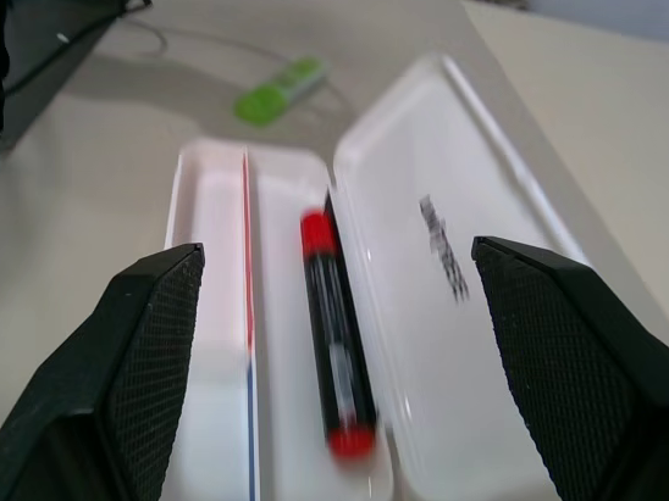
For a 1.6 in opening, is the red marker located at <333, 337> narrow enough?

yes

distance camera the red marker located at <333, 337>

It's roughly 7.9 in from the lens.

